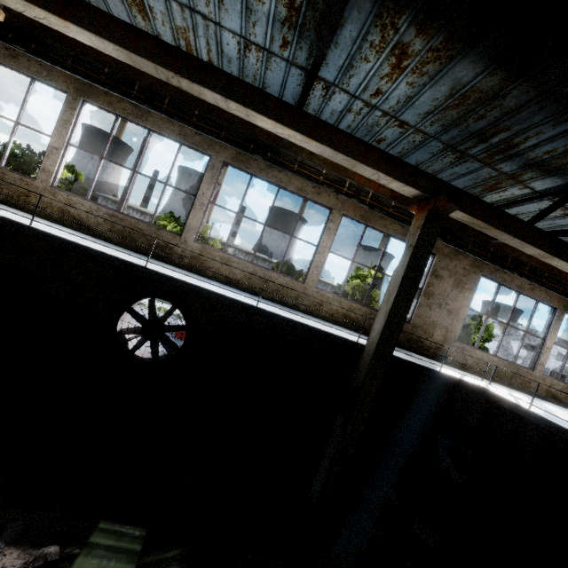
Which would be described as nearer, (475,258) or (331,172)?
(331,172)

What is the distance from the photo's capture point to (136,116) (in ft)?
26.7

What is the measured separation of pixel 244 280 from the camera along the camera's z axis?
896cm

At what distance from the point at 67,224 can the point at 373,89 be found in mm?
8718

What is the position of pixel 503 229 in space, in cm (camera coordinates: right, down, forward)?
(528, -131, 683)

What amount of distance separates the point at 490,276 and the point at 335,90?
27.8 ft

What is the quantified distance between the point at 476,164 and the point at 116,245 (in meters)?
10.2

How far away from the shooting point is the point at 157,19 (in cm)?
668

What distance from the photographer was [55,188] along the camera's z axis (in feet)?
26.2

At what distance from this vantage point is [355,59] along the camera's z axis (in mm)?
5816

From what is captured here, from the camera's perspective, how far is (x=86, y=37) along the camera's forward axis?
17.6ft

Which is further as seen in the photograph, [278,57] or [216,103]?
[278,57]

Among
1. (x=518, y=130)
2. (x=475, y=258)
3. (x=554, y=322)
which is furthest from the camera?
(x=554, y=322)

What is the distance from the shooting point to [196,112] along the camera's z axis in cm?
830

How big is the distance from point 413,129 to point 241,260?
19.1 ft

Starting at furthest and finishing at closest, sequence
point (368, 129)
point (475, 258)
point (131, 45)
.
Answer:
point (475, 258), point (368, 129), point (131, 45)

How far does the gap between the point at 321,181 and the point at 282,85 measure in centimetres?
281

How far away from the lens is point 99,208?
321 inches

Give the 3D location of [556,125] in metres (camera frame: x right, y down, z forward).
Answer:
(5.39, -3.13, 5.61)

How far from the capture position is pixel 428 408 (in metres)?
10.4

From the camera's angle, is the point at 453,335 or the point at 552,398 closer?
the point at 453,335

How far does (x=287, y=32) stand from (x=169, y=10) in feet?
9.38

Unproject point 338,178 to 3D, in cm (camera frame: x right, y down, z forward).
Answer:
(175, -338, 912)
